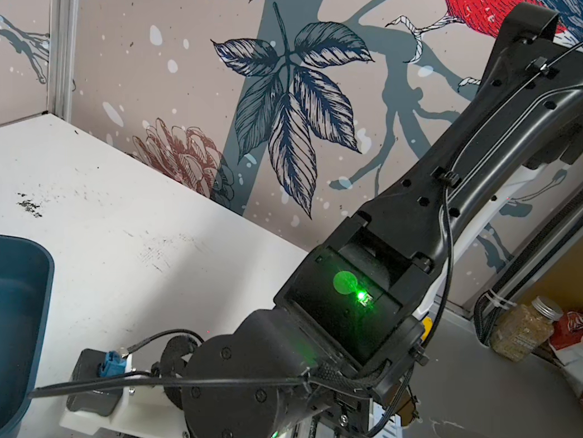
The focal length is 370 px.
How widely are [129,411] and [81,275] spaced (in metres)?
0.315

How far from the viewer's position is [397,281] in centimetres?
26.2

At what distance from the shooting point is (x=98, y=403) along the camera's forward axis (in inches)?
8.57

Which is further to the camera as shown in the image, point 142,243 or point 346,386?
point 142,243

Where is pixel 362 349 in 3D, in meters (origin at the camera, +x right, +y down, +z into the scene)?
(0.043, 0.079, 0.253)

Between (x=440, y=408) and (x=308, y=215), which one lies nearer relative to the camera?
(x=440, y=408)

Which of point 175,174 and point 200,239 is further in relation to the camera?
point 175,174

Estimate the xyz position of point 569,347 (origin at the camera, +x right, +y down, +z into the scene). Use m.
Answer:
(0.464, 0.211, 0.758)

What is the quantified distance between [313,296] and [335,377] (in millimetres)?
57

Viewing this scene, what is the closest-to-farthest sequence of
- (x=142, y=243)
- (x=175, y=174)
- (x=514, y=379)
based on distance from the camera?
(x=142, y=243) → (x=514, y=379) → (x=175, y=174)

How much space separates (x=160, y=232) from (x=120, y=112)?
34.6 centimetres

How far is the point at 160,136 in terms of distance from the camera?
81.2 centimetres

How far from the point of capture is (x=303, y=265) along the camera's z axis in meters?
0.278

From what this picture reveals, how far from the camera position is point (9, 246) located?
0.395 meters

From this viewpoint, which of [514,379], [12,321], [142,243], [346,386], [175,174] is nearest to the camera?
[346,386]

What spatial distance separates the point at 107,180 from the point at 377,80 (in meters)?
0.511

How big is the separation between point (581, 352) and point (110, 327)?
2.538 feet

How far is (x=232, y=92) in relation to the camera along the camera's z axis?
2.418 ft

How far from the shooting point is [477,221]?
31.6 centimetres

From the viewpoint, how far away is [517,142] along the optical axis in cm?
28.3

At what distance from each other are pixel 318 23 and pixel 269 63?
0.327 ft

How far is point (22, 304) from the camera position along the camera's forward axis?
40.0 centimetres

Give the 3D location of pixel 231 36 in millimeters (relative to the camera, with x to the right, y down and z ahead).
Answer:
(-115, -307, 694)
